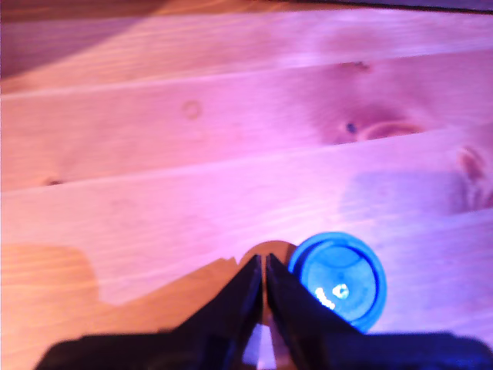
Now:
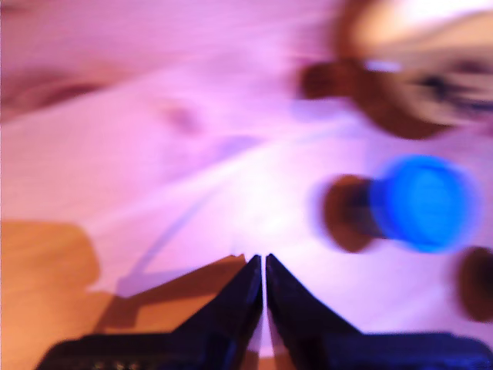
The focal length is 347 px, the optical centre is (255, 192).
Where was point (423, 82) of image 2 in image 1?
out of view
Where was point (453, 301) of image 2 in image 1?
out of view
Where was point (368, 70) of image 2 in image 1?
out of view
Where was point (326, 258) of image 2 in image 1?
out of view
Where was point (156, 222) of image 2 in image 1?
[437, 240]
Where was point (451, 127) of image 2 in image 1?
out of view
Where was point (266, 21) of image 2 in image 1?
out of view
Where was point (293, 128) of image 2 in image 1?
out of view
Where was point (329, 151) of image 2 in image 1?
out of view
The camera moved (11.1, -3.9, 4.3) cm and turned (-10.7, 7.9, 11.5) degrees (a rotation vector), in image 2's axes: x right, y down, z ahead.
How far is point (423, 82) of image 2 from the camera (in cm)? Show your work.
In image 1: out of view, so can't triangulate
Depth ≈ 16.8 cm
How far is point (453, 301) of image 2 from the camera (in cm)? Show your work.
In image 1: out of view, so can't triangulate
Depth ≈ 17.9 cm
